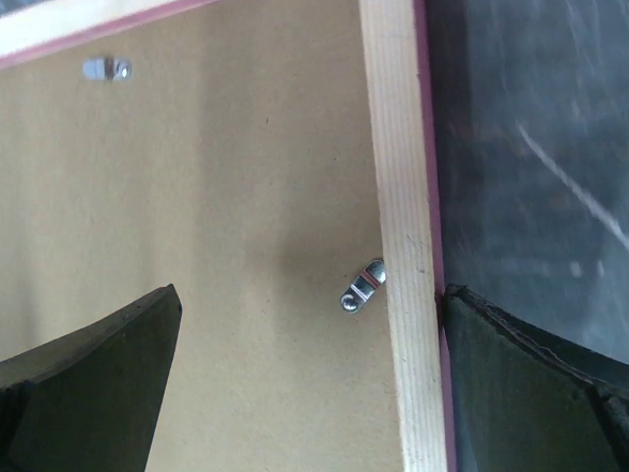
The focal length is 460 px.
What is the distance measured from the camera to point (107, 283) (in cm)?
21.7

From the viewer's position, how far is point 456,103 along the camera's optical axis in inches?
5.89

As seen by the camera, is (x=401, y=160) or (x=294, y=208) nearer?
(x=401, y=160)

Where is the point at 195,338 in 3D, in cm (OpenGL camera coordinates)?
(-5.2, -4.5, -20.2)

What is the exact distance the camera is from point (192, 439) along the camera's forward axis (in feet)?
0.698

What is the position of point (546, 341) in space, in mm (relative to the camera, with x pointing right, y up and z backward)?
(48, -22, -95)

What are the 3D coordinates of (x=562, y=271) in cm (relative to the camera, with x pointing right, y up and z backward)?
(7.9, -1.1, -14.6)

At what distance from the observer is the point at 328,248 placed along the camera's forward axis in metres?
0.169

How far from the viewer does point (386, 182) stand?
153mm

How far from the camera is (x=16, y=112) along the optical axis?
0.727 feet

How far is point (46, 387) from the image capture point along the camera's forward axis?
75 millimetres

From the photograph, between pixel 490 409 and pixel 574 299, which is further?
pixel 574 299

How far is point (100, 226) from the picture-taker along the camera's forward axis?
0.698 ft

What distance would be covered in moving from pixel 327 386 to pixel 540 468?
10.3 centimetres

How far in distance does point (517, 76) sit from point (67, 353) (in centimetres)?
14.2

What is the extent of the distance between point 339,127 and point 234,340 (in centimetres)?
9.7

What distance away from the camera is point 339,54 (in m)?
0.154

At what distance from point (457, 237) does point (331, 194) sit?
4.6cm

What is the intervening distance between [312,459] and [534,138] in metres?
0.146

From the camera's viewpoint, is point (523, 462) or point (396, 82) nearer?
point (523, 462)

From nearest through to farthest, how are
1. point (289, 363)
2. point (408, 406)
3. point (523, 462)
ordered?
point (523, 462) < point (408, 406) < point (289, 363)

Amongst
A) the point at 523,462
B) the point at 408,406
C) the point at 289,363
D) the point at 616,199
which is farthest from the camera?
the point at 289,363

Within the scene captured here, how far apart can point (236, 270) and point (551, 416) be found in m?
0.130
